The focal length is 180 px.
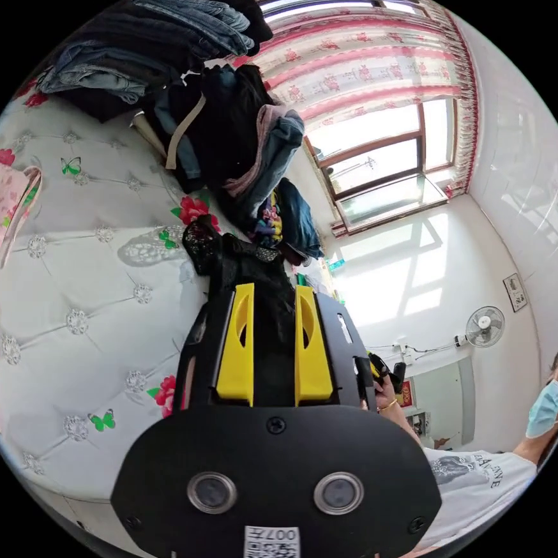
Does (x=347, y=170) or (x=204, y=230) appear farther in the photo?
(x=347, y=170)

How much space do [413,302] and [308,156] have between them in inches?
89.48

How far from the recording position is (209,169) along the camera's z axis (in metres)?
0.451

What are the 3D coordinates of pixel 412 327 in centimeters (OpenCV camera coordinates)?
(175.2, 62.2, 192.7)

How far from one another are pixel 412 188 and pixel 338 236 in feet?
5.076

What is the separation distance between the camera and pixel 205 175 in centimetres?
46.5

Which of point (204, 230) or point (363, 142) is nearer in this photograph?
point (204, 230)

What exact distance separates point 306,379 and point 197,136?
562 millimetres

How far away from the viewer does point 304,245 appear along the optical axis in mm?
900

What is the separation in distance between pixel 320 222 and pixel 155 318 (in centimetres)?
278.8

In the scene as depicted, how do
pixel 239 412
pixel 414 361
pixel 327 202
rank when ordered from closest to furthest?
pixel 239 412
pixel 414 361
pixel 327 202

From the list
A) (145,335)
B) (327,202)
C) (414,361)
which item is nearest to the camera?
(145,335)

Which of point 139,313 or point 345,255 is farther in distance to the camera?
point 345,255

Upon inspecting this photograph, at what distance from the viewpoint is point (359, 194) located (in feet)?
8.316

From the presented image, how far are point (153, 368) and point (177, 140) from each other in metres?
0.544

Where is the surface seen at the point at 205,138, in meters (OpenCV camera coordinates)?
(-0.193, -0.372, 0.371)

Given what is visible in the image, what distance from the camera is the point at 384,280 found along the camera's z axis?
2323 millimetres

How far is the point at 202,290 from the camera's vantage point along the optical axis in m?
0.427

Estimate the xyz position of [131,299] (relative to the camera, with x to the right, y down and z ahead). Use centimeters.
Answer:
(-26.4, 3.3, 25.8)

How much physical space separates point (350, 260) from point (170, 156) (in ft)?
8.868

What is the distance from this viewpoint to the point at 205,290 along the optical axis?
1.429 feet

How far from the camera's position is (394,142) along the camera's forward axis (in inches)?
68.01

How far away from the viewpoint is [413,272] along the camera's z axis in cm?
213.1
